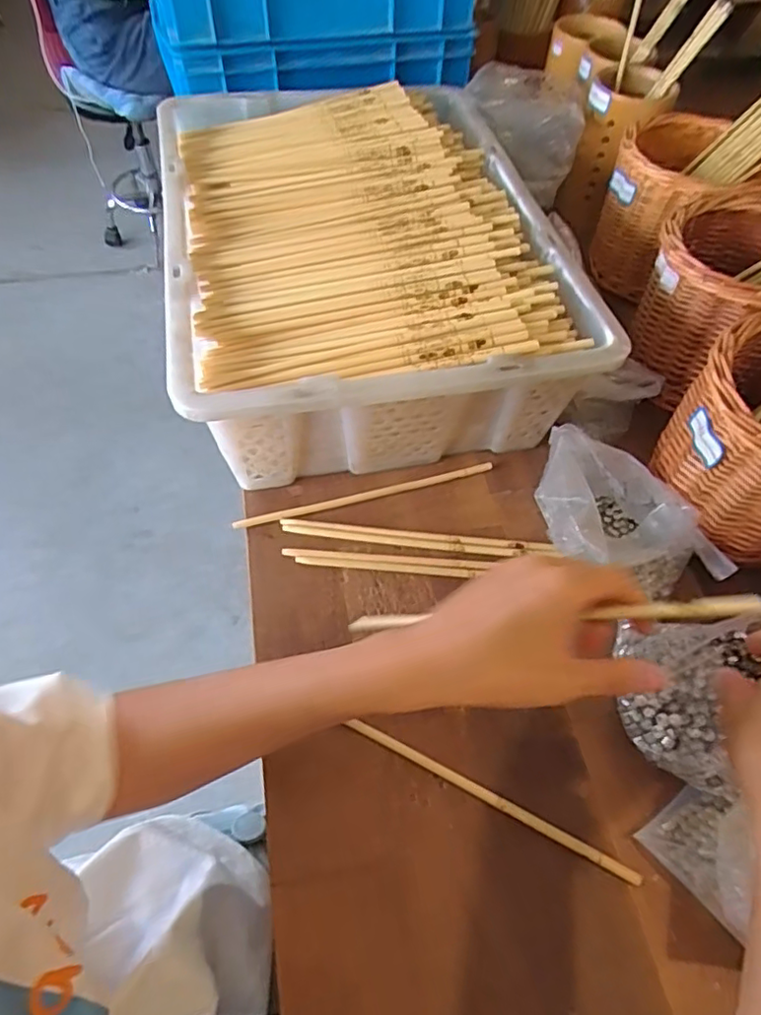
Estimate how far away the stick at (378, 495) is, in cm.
52.8
